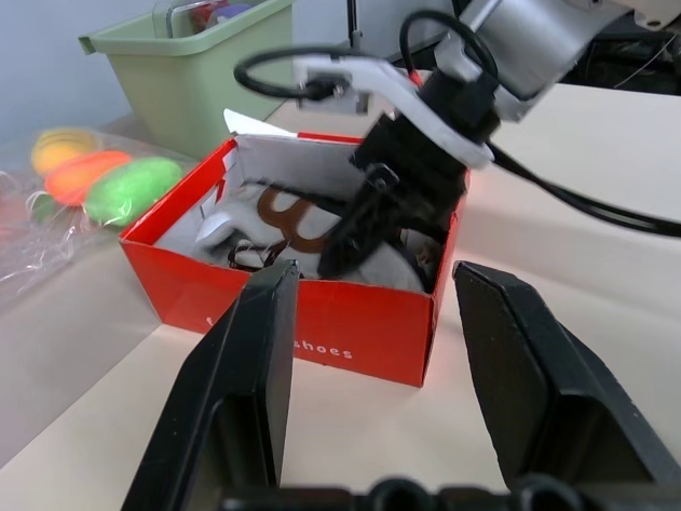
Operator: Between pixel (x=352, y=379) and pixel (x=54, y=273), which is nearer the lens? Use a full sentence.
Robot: When pixel (x=54, y=273) and pixel (x=352, y=379) are compared by distance to the camera, the closer is pixel (x=352, y=379).
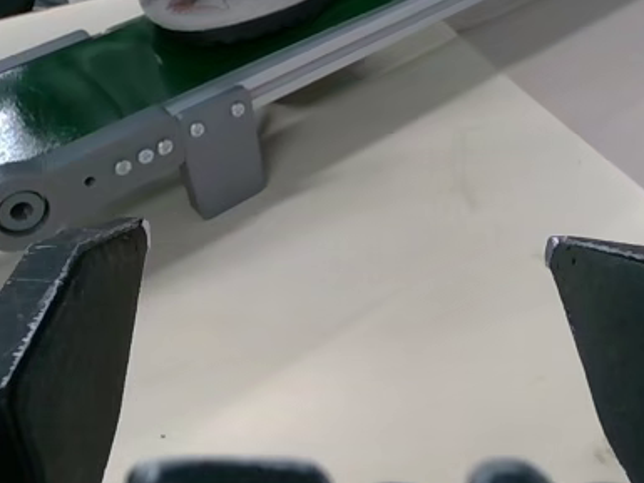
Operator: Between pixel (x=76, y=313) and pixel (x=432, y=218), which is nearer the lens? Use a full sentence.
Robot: When pixel (x=432, y=218) and pixel (x=76, y=313) are compared by distance to the camera, the closer is pixel (x=76, y=313).
